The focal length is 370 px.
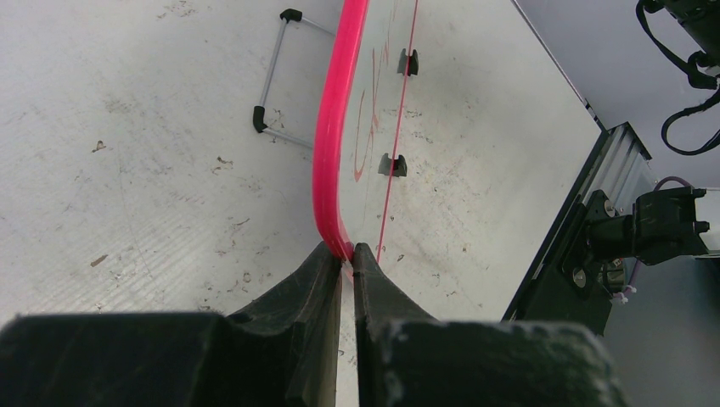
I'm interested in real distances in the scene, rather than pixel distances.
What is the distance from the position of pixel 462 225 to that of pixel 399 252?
0.104m

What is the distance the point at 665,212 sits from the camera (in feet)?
1.520

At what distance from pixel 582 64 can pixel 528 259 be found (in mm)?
440

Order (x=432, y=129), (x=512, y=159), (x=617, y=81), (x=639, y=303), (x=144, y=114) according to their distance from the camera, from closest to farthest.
1. (x=144, y=114)
2. (x=432, y=129)
3. (x=512, y=159)
4. (x=639, y=303)
5. (x=617, y=81)

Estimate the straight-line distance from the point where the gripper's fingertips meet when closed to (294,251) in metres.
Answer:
0.211

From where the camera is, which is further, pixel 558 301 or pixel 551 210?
pixel 551 210

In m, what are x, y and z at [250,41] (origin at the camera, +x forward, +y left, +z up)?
(0.377, 0.110, 0.172)

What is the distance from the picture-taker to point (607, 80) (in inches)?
27.09

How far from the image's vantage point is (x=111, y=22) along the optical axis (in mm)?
318

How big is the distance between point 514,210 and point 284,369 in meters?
0.517

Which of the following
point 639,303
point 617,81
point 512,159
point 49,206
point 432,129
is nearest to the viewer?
point 49,206

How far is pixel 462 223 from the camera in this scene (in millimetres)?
463

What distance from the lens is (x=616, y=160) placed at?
67.2 centimetres

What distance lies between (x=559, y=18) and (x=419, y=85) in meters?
0.398

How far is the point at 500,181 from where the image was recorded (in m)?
0.514

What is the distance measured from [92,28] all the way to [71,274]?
20.7cm

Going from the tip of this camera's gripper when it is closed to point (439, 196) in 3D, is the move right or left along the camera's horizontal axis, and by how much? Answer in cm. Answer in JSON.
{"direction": "right", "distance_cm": 10.6}

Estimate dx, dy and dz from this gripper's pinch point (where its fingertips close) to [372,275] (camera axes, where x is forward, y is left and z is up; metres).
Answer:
(-0.046, -0.009, -0.002)

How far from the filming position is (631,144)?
0.709m

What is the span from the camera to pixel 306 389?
0.209 feet

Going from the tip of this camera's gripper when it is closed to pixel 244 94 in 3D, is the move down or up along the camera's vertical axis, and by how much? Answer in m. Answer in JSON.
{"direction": "up", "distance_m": 0.129}

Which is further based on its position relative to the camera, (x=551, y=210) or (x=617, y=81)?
(x=617, y=81)

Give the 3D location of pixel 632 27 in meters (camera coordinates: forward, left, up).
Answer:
(0.618, -0.467, 0.308)

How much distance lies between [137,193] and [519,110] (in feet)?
1.743

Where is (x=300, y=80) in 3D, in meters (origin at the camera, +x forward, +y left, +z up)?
(0.394, 0.062, 0.137)

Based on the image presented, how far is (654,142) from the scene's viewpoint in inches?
28.01

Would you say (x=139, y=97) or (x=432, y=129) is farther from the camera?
(x=432, y=129)
